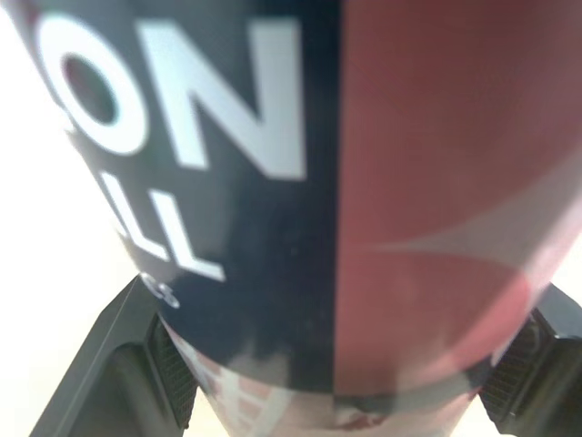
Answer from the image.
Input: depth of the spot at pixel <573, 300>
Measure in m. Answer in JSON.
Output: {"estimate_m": 0.059}
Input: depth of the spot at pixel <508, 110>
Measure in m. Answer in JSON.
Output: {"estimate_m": 0.033}
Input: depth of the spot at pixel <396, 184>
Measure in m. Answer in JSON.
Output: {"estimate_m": 0.036}
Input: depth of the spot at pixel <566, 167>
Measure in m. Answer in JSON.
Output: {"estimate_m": 0.038}
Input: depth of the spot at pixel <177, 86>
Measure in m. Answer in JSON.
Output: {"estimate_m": 0.034}
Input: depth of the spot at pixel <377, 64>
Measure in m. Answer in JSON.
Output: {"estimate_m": 0.031}
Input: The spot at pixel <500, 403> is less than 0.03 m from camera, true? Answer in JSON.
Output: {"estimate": false}
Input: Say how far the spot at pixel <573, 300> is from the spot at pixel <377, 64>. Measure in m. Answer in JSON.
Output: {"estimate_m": 0.056}
